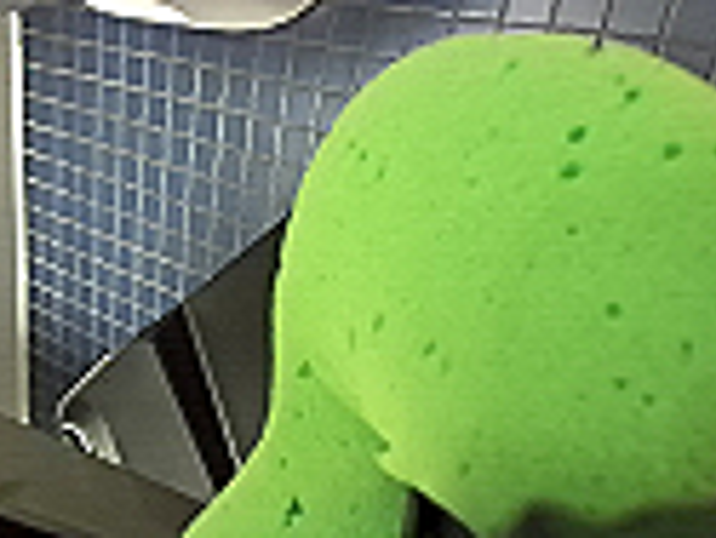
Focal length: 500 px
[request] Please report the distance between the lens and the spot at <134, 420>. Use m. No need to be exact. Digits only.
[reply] 0.51
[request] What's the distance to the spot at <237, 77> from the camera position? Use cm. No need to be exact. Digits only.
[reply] 71
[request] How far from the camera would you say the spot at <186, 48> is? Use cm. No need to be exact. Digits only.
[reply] 75
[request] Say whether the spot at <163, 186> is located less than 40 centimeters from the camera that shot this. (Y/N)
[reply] N
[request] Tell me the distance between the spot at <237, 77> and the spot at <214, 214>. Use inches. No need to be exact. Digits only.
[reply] 8
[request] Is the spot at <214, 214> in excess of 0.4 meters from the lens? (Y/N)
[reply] Y
